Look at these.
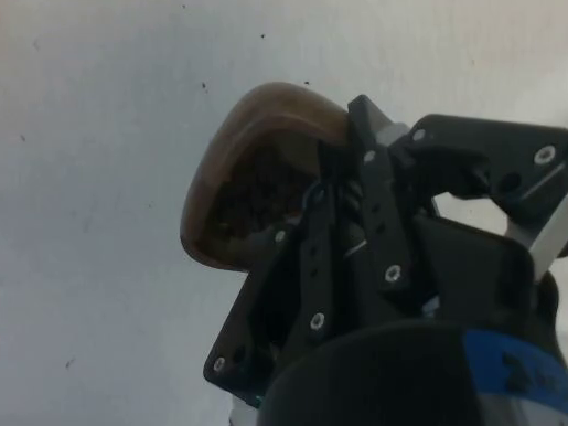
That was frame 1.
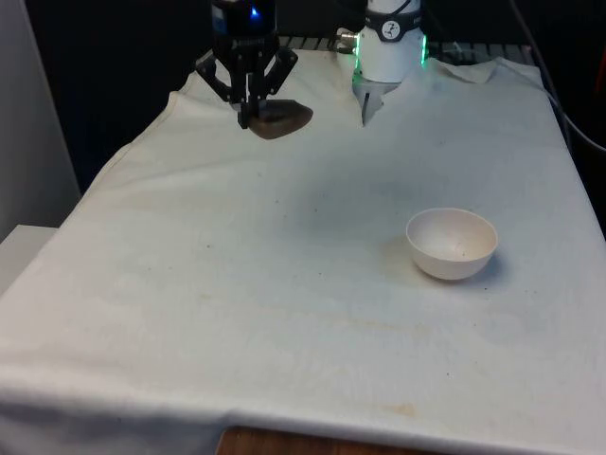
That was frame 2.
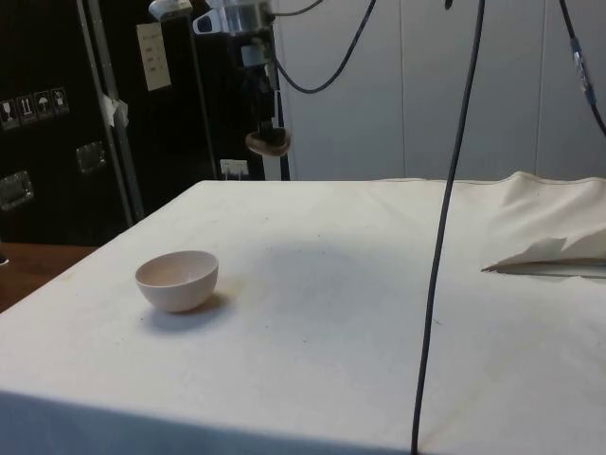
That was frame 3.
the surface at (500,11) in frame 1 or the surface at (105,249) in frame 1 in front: surface at (500,11) in frame 1
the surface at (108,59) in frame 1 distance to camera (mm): 421
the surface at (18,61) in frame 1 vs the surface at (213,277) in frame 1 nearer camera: surface at (18,61) in frame 1
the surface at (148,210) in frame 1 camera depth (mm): 504
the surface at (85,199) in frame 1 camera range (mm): 492
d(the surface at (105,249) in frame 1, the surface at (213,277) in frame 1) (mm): 91
